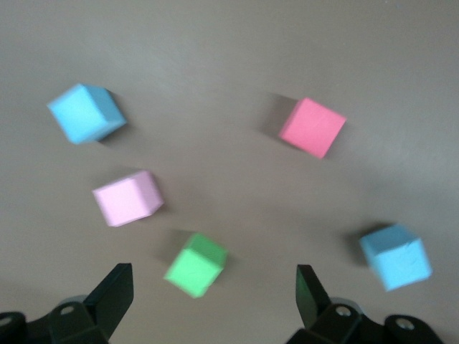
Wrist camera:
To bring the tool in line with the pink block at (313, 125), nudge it right.
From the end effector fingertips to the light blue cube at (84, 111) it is 0.32 m.
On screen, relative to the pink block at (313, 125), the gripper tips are lower.
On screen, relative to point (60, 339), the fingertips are higher.
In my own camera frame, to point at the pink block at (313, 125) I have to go up.
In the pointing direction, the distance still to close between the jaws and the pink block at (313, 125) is 0.20 m.
